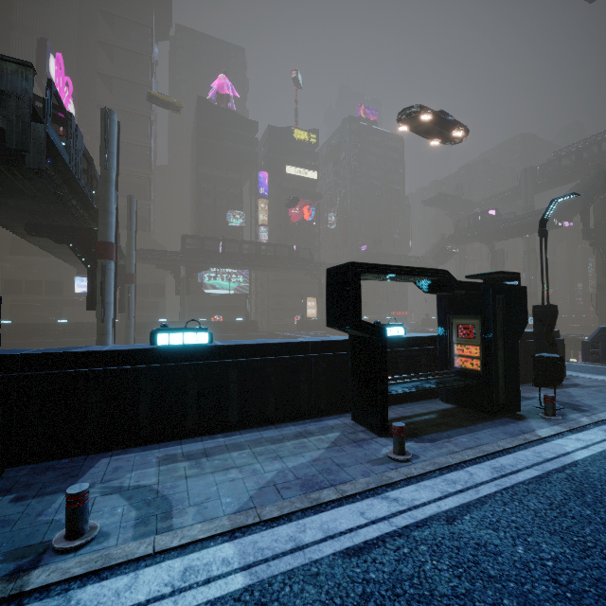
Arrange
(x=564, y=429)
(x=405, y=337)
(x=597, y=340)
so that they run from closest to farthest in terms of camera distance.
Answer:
(x=564, y=429)
(x=405, y=337)
(x=597, y=340)

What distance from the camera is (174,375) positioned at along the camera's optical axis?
657cm

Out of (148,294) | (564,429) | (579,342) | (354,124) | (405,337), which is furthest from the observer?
(354,124)

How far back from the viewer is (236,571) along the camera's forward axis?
3.18 metres

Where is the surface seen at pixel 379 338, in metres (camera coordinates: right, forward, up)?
(1.70, 6.75, -0.79)

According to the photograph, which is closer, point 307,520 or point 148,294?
point 307,520

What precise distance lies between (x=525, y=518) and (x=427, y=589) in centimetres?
199

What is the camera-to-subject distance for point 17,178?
1177 centimetres

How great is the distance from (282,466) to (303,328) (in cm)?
4863

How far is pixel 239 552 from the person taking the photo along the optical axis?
3.43 m

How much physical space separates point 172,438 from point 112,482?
1632mm

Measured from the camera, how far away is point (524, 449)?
609cm

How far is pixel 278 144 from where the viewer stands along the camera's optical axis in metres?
64.7

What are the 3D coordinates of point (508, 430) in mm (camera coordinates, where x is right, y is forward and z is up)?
(4766, 7012, -2947)

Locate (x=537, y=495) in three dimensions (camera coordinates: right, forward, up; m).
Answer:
(3.46, 4.47, -2.84)

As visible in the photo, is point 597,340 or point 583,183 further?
point 583,183

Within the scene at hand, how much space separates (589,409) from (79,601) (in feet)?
38.1

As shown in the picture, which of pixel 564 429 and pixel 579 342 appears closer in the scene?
pixel 564 429

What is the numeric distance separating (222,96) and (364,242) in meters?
43.0

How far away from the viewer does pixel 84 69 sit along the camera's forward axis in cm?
5441

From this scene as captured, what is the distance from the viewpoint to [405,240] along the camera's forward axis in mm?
78750

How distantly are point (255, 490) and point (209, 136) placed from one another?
220 ft

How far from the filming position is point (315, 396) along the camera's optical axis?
7.96 metres
